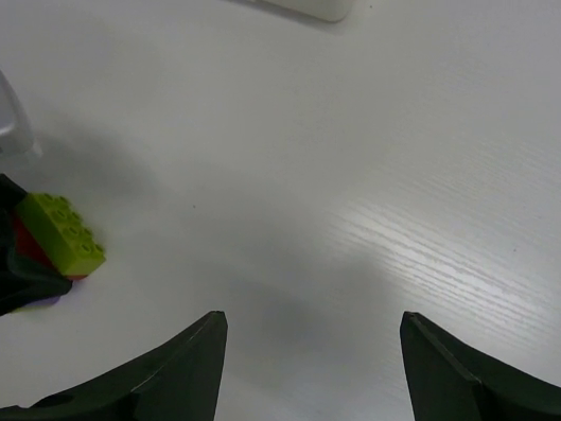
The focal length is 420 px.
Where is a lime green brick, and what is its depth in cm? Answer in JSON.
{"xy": [56, 227], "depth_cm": 29.4}
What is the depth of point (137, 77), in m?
0.319
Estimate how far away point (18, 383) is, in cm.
33.1
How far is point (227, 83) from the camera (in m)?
0.311
